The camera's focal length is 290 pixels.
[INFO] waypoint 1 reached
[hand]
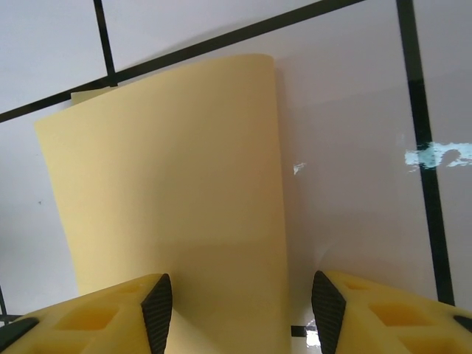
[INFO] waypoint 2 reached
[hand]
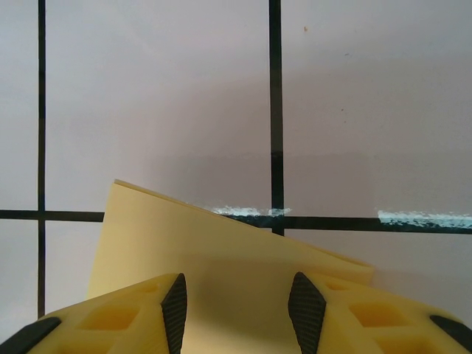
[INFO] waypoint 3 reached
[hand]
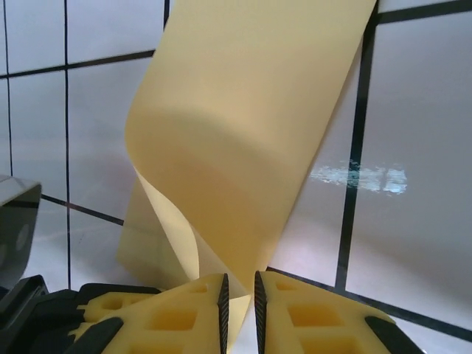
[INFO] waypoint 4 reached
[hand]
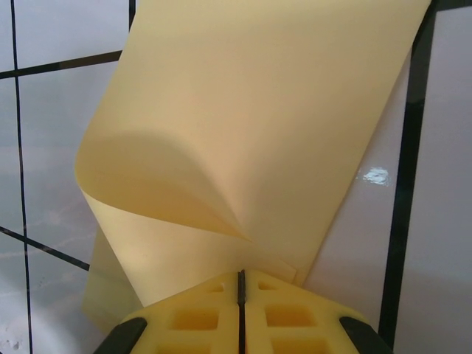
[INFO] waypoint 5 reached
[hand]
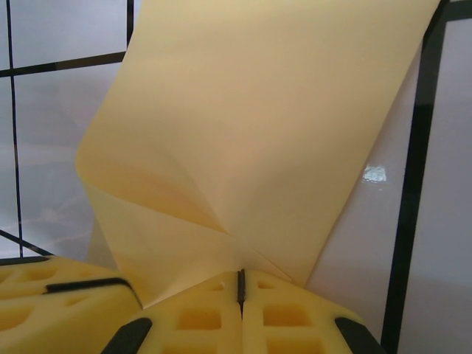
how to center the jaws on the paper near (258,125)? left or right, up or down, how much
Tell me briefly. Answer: About 0.005 m right and 0.048 m up.
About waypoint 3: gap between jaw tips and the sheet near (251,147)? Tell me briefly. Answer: 0.059 m, roughly.
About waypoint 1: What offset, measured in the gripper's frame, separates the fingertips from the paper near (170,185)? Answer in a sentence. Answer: 0.025 m left, 0.025 m up and 0.023 m forward to get there.
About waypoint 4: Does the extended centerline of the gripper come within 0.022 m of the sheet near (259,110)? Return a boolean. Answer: false
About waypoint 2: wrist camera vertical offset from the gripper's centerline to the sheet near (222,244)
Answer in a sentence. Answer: Go 0.009 m up.
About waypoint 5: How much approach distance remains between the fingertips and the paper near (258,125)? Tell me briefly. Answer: Close to 0.018 m.
